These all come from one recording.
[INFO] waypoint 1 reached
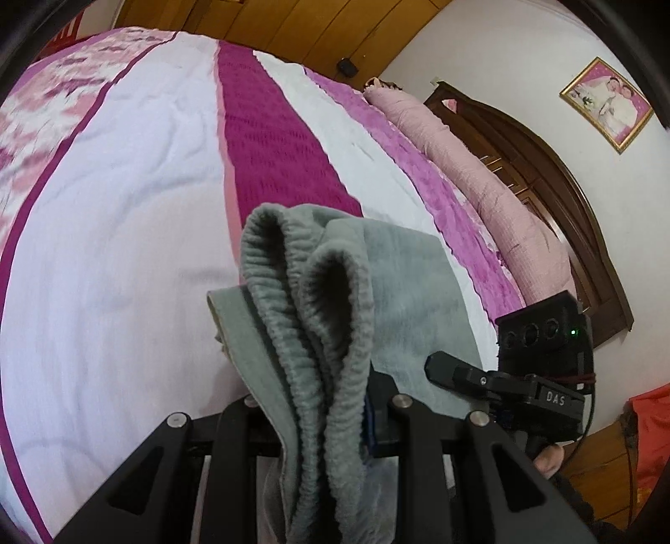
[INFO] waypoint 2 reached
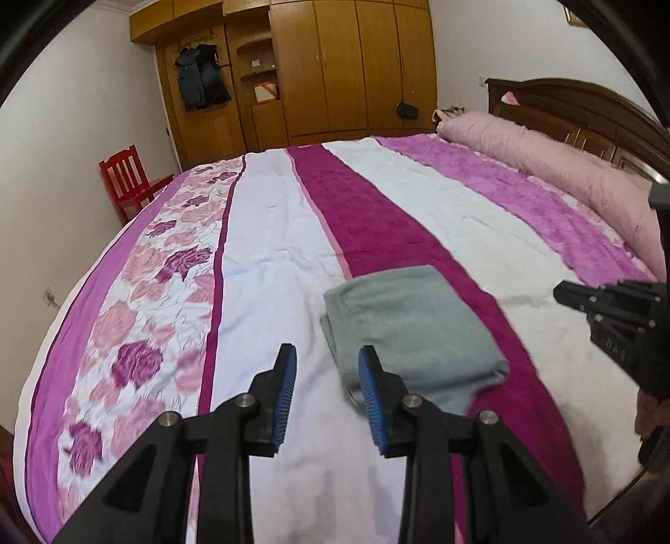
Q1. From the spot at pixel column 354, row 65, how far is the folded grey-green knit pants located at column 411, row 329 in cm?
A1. 267.5

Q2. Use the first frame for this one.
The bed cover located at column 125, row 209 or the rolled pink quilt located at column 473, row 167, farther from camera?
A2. rolled pink quilt

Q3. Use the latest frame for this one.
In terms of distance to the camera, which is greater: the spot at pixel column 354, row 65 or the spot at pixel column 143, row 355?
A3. spot at pixel column 354, row 65

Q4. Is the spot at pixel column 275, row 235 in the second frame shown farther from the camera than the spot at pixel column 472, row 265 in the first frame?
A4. no

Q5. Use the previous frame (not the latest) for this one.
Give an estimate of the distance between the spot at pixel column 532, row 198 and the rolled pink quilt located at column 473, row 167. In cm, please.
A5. 50.2

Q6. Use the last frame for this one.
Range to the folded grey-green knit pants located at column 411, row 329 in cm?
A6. 25.5

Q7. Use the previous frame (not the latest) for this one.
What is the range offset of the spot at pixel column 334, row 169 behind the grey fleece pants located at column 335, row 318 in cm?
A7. 31.0

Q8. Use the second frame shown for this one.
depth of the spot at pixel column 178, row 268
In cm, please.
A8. 42.8

